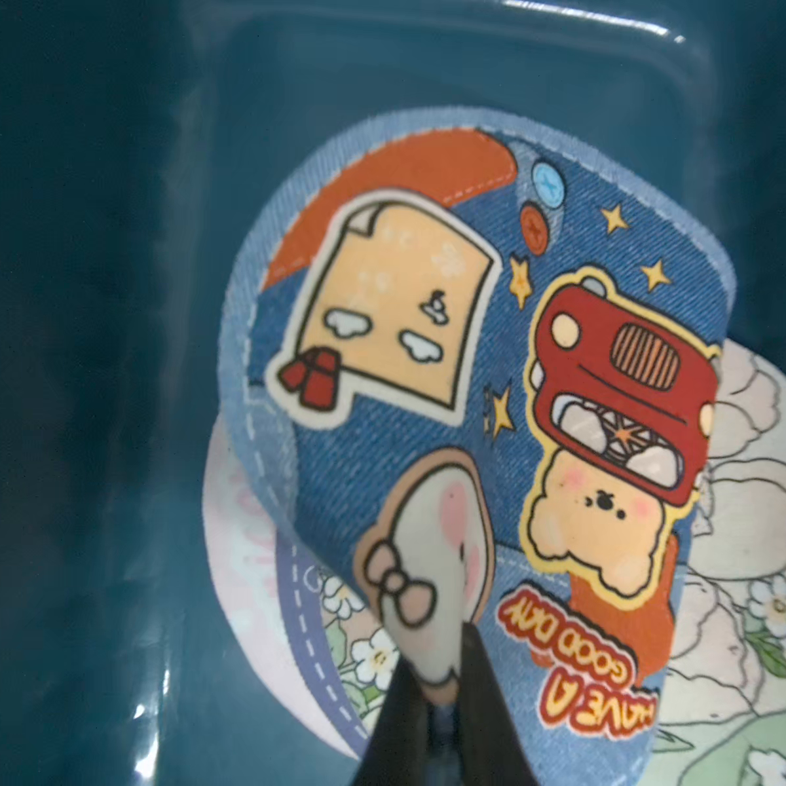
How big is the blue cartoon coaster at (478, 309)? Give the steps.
Physical span ~ 12.6 cm
Edge pixels: (412, 671), (516, 118)
Apparent span = sqrt((516 - 412)**2 + (671 - 118)**2) = 563 px
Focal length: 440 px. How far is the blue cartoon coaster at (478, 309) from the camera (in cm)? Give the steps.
Depth = focal length * physical span / apparent span = 440 * 12.6 / 563 = 9.8 cm
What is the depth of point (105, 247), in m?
0.14
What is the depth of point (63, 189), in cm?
12.1
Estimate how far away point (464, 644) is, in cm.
8.3
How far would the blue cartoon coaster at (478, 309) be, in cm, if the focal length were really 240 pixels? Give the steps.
Depth = focal length * physical span / apparent span = 240 * 12.6 / 563 = 5.4 cm
